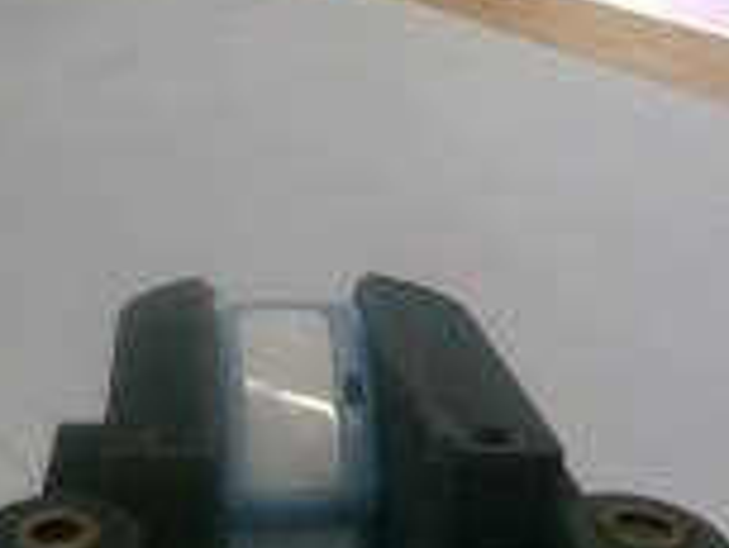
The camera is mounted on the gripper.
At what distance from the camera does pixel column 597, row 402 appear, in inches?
11.3 inches

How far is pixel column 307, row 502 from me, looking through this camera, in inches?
3.4 inches

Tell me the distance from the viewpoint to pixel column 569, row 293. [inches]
12.8 inches

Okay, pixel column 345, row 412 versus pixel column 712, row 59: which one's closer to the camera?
Pixel column 345, row 412

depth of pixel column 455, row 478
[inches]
2.9 inches

